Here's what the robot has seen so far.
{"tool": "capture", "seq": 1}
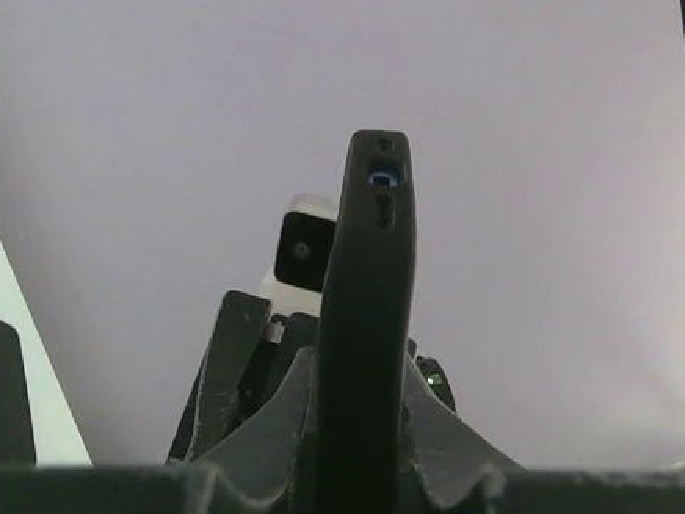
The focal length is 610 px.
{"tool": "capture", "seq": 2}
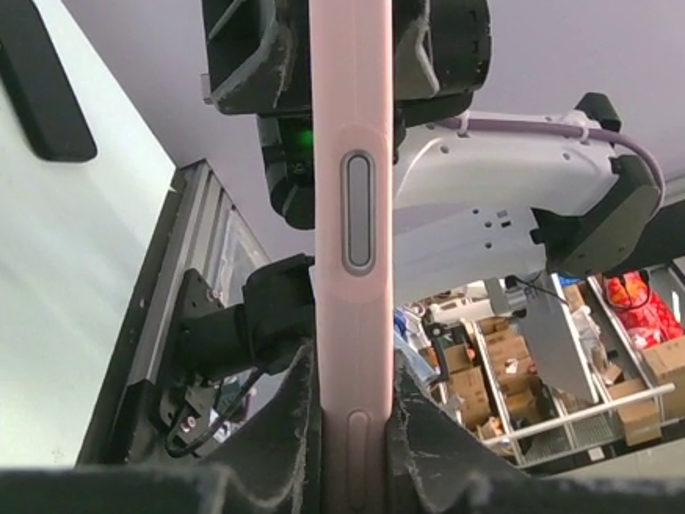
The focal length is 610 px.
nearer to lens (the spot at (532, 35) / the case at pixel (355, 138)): The case at pixel (355, 138)
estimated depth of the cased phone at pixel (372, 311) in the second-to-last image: 89 mm
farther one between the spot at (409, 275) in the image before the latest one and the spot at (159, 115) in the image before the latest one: The spot at (159, 115) in the image before the latest one
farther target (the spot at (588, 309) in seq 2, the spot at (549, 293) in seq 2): The spot at (588, 309) in seq 2
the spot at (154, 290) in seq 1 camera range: 815 mm
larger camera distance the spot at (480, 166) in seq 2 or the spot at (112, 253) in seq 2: The spot at (112, 253) in seq 2
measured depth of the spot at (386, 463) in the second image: 99 mm
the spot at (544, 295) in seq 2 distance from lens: 1127 mm
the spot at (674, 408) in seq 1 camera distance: 975 mm
